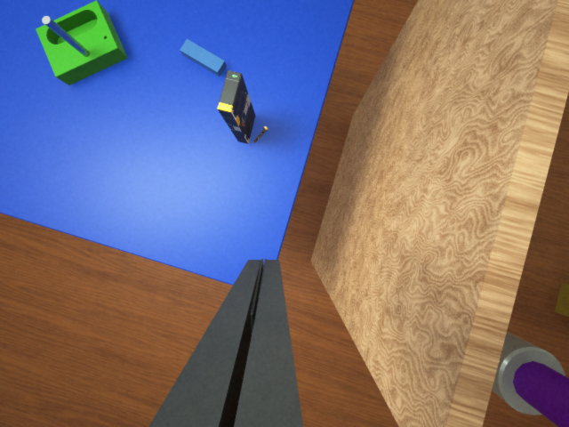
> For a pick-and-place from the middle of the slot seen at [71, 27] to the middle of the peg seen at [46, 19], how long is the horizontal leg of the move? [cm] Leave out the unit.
4.8
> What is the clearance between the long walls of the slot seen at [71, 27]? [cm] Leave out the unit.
3.2
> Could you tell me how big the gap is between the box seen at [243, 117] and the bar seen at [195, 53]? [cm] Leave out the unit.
7.2
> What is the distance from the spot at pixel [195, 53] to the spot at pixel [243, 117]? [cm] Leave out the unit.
15.5
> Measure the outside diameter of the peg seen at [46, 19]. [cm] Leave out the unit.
1.1
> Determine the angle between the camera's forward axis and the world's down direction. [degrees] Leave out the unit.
3
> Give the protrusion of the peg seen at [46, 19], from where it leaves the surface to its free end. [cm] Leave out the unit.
5.9
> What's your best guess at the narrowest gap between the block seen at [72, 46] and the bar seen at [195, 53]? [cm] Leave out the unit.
8.9
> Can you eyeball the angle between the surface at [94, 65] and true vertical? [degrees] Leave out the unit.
0
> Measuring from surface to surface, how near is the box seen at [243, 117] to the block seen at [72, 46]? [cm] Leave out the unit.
21.0
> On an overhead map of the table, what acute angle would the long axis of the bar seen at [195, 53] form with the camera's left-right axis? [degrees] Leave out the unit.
32
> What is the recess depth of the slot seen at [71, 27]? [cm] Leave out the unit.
1.7
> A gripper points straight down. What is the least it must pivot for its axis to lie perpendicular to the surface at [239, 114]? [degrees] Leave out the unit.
90
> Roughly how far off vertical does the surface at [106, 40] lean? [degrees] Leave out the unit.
89
